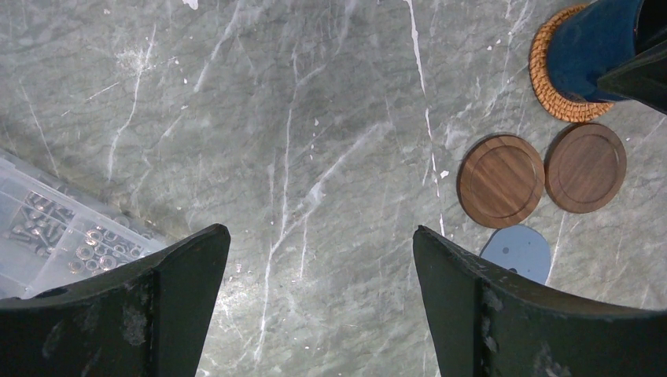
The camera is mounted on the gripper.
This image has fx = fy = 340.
In this picture, how far from the camera is the surface at (642, 23)? Roughly is fine.
Seen from the camera, the surface at (642, 23) lies at a depth of 23cm.
The surface at (361, 27) closer than 70cm to the lens?
yes
Can you measure the surface at (361, 27) to the surface at (642, 23)? Roughly is fine.
The vector from the surface at (361, 27) to the surface at (642, 23) has a length of 20cm.
At what distance from the camera does the surface at (333, 236) appear? Roughly is fine.
Measured from the camera, the surface at (333, 236) is 31cm away.
What distance is there between the surface at (243, 177) and the surface at (429, 42)? Roughly is fine.
From the surface at (243, 177) to the surface at (429, 42) it is 20cm.
